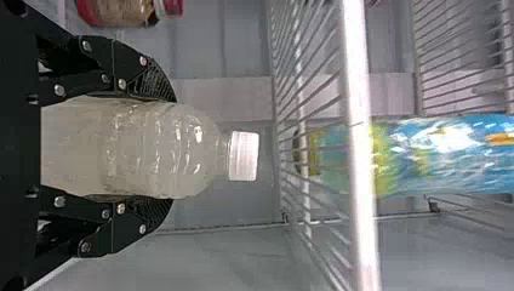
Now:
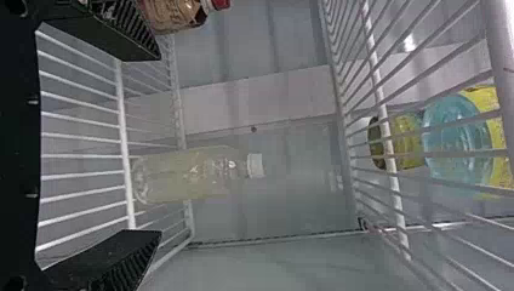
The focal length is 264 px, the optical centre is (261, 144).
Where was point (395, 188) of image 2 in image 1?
[306, 190]
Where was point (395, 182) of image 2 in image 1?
[306, 185]
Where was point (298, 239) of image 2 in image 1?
[229, 230]
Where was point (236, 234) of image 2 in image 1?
[174, 224]
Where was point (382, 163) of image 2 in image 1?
[299, 169]
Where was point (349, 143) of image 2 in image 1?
[281, 148]
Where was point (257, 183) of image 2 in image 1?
hidden
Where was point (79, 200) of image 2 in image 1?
hidden
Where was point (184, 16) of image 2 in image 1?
[137, 17]
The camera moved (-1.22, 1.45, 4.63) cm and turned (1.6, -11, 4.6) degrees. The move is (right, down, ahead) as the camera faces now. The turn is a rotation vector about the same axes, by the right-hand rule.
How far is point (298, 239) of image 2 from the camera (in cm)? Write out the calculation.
In image 1: (229, 230)
Lens distortion: small
With the camera's turn undone = (229, 230) rotated by (-1.6, 11, -4.6) degrees = (287, 238)
Disparity in x = 287 − 298 = -11 px
Pixels from centre = 287 − 261 = 26 px
Depth = (focal length × move right − pixels from centre × move ahead) / disparity = (264 × (-1.22) − 26 × 4.63) / (-11) = (-322.08 − 120.38) / (-11) = -442.46 / (-11) = 40.2 cm
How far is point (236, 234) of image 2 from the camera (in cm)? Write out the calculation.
In image 1: (174, 224)
Lens distortion: small
With the camera's turn undone = (174, 224) rotated by (-1.6, 11, -4.6) degrees = (234, 233)
Disparity in x = 234 − 236 = -2 px, too small to triangulate
Estimated depth ≈ 46.9 cm
